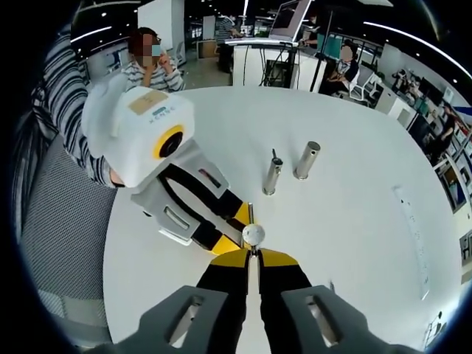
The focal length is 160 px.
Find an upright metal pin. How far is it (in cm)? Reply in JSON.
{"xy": [254, 234], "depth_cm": 12.5}
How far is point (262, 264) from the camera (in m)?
0.085
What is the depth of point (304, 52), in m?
1.578
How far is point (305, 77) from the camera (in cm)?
156.2
